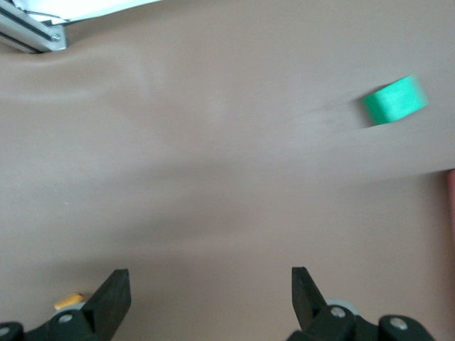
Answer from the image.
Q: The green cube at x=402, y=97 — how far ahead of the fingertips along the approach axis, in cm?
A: Looks like 23.0 centimeters.
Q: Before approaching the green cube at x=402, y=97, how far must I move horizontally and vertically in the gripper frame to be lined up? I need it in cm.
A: Move the gripper 25.3 centimeters to the right and 13.7 centimeters up.
